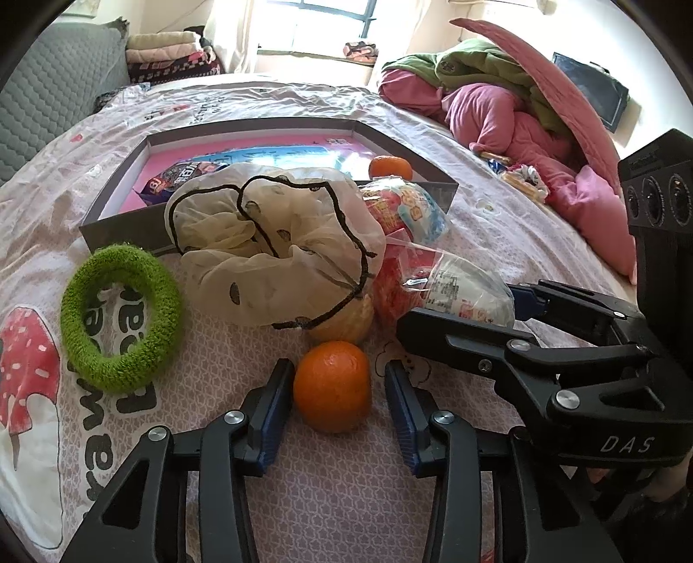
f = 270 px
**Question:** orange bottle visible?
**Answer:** no

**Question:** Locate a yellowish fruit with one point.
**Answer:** [346, 320]

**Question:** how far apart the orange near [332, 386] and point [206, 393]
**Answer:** 5.6 cm

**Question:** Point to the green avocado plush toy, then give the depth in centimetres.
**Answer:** I can't tell, because I don't see any green avocado plush toy.

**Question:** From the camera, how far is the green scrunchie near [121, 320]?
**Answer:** 10.3 cm

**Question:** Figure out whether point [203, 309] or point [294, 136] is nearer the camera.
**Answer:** point [203, 309]

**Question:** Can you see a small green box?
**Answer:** no

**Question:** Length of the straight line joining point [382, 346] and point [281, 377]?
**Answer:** 5.6 cm

